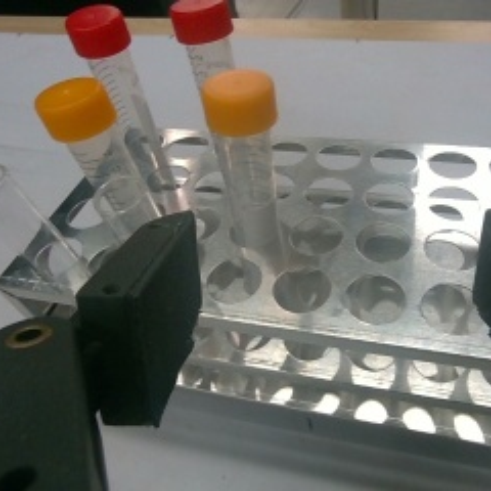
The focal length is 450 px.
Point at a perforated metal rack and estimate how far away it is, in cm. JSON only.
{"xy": [340, 334], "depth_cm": 12.9}
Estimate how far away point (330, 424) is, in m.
0.18
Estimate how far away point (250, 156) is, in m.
0.13
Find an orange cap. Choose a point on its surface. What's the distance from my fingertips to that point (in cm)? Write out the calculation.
Where the fingertips would meet: at (341, 279), depth ≈ 11.2 cm
Orange cap: at (76, 111), depth ≈ 12.8 cm
Forward = object depth − fingertip depth = 12.8 − 11.2 = 1.6 cm
Right of the fingertips ≈ -7.5 cm
Down from the fingertips ≈ -4.7 cm
Total distance = √(forward² + right² + down²) = √(1.6² + (-7.5)² + (-4.7)²) = 9.0 cm
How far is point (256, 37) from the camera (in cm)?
45.4
